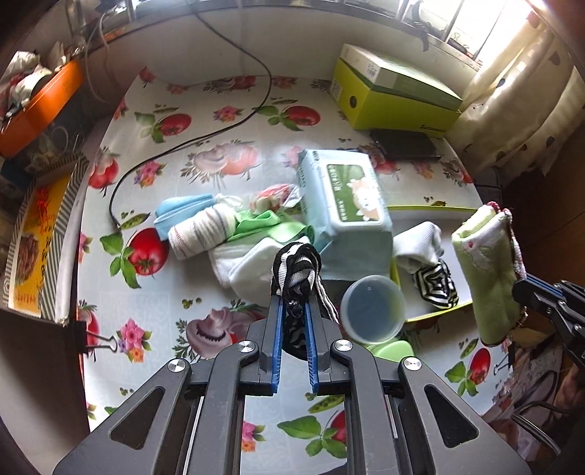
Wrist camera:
<question>What's the straight distance from the spot at pixel <354, 238> over to the desk located at <205, 168>? A rough figure will do.</question>
<answer>about 239 mm</answer>
<question>How far does the desk located at <205, 168> lie from the point of view of this shot? A rough figure will do.</question>
<answer>about 311 mm</answer>
<question>What is the direct line distance between the spot at pixel <474, 317> and the spot at pixel <270, 407>? A rough figure will do.</question>
<answer>about 345 mm</answer>
<question>What depth does the camera see the spot at pixel <373, 185> at? A rough figure will do.</question>
<answer>about 252 mm</answer>
<question>Work out how far the spot at pixel <474, 317> is from the camera's viewpoint. A rough figure will do.</question>
<answer>about 271 mm</answer>
<question>From the camera, how far is the spot at pixel <138, 160>? A rough figure will do.</question>
<answer>about 304 mm</answer>
<question>Depth to the spot at pixel <116, 220>, please. A rough figure will do.</question>
<answer>about 263 mm</answer>
<question>What depth would a depth sensor at the camera report for the spot at pixel <322, 109>? A rough figure will do.</question>
<answer>about 394 mm</answer>
